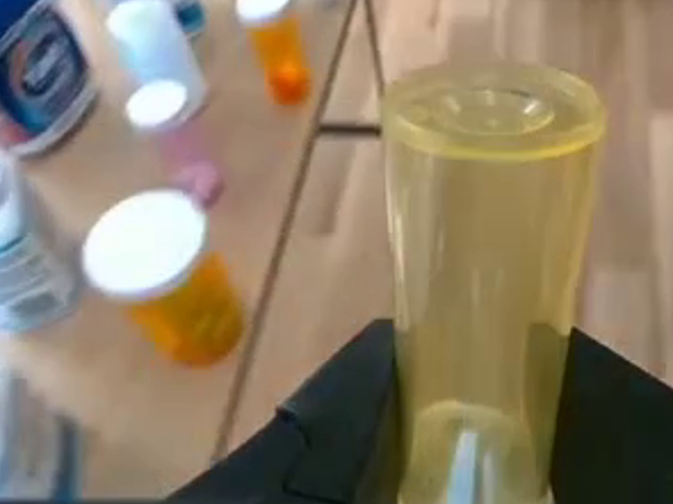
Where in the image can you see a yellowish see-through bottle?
[484,247]

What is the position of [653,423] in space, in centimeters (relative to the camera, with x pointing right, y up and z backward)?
(3.2, -1.7, -7.1)

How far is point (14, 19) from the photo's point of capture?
367mm

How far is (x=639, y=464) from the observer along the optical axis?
0.220ft

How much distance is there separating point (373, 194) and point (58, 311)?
266 millimetres

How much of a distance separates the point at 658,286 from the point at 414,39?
312 millimetres

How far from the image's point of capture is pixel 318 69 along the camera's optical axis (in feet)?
1.375

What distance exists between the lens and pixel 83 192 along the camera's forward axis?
15.59 inches

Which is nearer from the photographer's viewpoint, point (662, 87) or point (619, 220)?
point (619, 220)

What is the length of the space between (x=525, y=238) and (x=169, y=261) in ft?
0.695

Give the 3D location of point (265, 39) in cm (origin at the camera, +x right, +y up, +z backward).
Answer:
(-3.4, 10.6, -37.3)

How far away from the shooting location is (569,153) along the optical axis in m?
0.072

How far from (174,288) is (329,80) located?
187mm

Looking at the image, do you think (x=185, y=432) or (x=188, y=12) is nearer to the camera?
(x=185, y=432)

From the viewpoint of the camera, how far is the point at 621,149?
0.533 meters

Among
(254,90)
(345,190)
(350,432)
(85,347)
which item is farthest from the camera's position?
(345,190)

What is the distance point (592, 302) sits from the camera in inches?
18.36

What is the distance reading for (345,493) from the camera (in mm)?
61
